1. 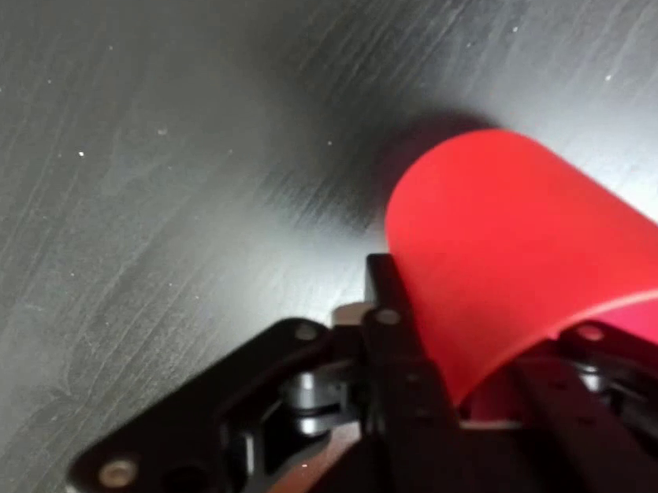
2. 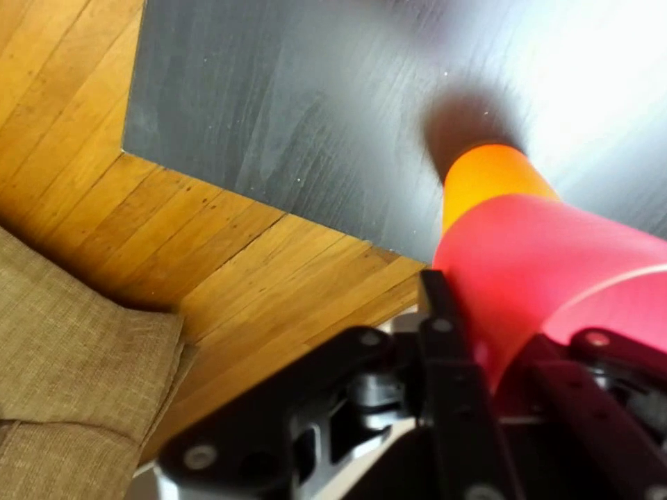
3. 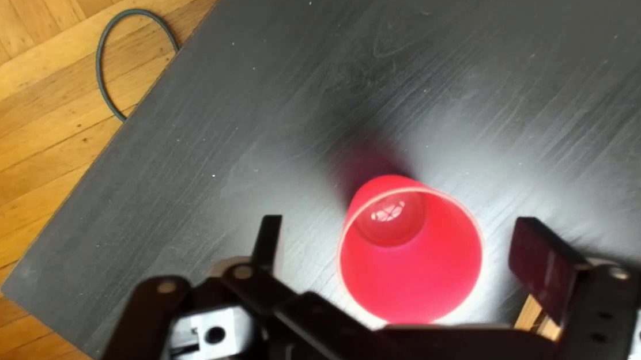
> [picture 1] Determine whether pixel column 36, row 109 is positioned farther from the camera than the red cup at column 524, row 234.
Yes
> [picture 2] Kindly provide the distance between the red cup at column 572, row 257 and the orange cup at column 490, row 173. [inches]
I get 6.3 inches.
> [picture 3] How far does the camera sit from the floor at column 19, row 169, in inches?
About 30.1 inches.
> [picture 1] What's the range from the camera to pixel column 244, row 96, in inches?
Somewhere near 7.5 inches.
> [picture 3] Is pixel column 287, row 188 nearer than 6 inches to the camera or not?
No
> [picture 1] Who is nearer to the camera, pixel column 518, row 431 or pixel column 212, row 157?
Pixel column 518, row 431 is the nearer one.
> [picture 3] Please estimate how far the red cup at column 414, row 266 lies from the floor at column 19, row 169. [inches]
Close to 30.9 inches.
